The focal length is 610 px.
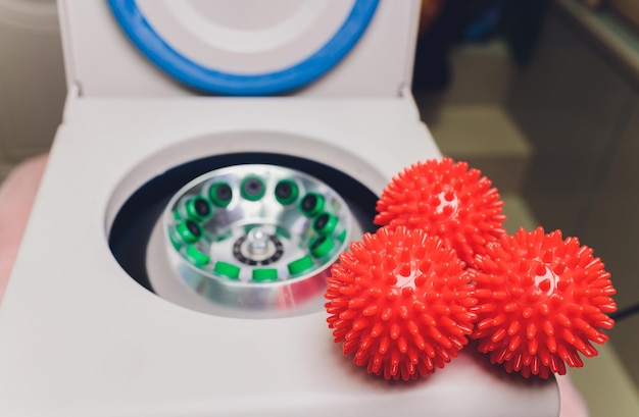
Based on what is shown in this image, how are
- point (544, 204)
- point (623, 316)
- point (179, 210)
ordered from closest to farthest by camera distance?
1. point (179, 210)
2. point (623, 316)
3. point (544, 204)

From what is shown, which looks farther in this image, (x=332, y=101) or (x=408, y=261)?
(x=332, y=101)

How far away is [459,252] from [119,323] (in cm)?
22

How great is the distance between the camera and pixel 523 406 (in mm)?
346

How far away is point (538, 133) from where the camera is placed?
1066 millimetres

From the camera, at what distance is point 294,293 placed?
1.51 ft

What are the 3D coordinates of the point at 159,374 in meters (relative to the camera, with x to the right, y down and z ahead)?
(-0.09, 0.09, 0.34)

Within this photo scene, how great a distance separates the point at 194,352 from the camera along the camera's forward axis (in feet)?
1.16

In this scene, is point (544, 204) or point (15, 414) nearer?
point (15, 414)

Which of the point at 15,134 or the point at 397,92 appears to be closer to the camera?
the point at 397,92

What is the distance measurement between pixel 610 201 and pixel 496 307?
64 cm

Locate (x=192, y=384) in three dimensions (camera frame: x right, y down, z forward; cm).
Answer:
(-7, 10, 34)

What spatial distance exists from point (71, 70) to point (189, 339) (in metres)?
0.37

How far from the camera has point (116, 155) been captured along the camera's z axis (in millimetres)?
520

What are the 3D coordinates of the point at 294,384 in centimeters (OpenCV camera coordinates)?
(-1, 10, 34)

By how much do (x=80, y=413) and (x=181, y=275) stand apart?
169 mm

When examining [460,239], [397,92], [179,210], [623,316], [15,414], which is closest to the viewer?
[15,414]

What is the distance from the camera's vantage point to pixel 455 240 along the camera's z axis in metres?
0.39

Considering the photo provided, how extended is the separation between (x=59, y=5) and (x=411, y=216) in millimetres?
406

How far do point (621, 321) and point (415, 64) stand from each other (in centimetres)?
53

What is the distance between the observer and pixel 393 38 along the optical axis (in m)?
0.63

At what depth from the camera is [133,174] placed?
0.52 metres

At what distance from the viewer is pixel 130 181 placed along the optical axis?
52 centimetres
